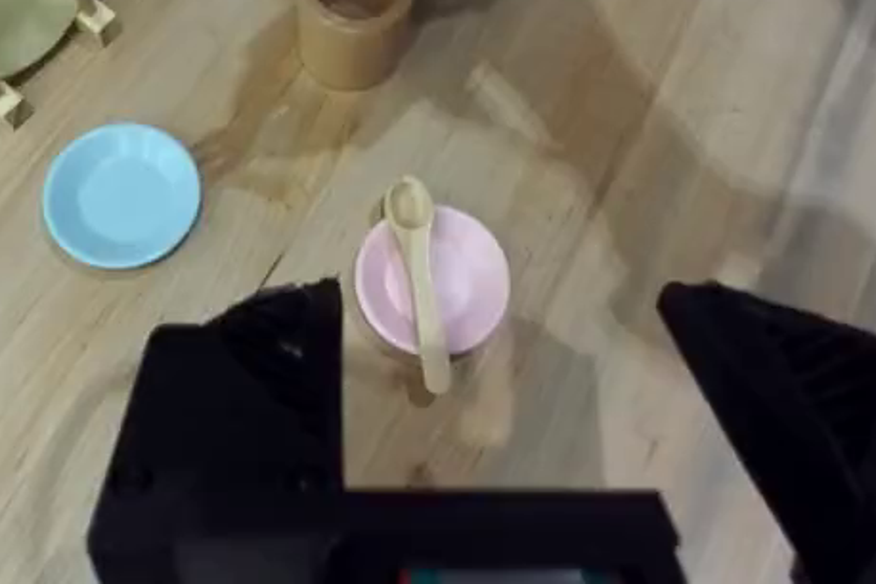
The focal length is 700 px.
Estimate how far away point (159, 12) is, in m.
0.400
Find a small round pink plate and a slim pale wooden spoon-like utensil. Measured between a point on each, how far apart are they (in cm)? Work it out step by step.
Small round pink plate: at (458, 270), depth ≈ 36.0 cm
Slim pale wooden spoon-like utensil: at (414, 278), depth ≈ 35.1 cm
Gap across the image ≈ 2.4 cm
Depth gap = 36.0 - 35.1 = 0.9 cm
Straight-line distance = sqrt(gap across the image^2 + depth gap^2) = sqrt(2.4^2 + 0.9^2) = 2.6 cm
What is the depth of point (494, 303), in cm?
35.2
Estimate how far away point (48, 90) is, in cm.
38.1
